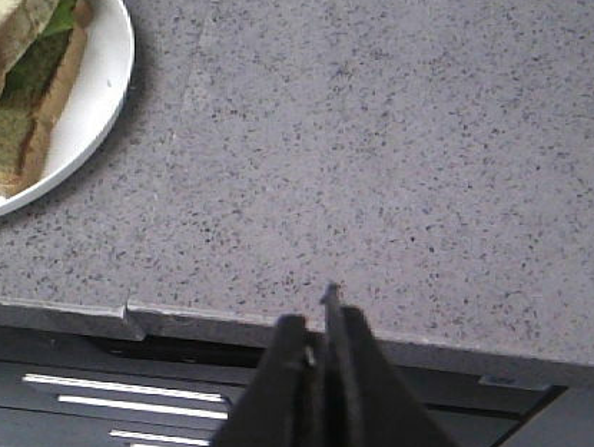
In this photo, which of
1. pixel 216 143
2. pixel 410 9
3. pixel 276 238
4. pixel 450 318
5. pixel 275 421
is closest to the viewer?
pixel 275 421

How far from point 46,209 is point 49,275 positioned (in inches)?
1.38

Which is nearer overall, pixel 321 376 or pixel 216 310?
pixel 321 376

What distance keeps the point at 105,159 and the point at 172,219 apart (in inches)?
2.01

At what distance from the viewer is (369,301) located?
1.054 feet

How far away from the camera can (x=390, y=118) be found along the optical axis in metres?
0.364

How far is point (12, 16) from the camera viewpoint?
0.314 meters

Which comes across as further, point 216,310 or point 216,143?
point 216,143

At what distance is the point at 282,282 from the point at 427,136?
10.7 cm

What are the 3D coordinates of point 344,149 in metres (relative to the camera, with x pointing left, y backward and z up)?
(-0.024, -0.356, 0.038)

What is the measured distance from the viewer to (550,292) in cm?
31.8

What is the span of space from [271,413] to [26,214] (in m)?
0.295

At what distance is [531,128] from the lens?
1.169 feet

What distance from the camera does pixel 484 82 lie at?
370mm

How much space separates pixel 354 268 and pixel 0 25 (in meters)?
0.192

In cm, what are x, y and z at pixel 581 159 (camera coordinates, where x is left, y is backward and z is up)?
(-14.1, -34.7, 3.2)

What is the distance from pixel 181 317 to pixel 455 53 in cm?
20.2

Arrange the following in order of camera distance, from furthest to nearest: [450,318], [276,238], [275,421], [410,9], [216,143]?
[410,9], [216,143], [276,238], [450,318], [275,421]

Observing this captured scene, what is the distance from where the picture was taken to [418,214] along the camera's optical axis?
0.339m

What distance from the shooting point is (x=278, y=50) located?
38.7 centimetres

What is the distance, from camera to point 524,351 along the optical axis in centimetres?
30.7

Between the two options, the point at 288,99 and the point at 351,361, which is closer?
the point at 351,361

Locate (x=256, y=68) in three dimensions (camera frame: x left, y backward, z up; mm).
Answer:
(22, -382, 85)
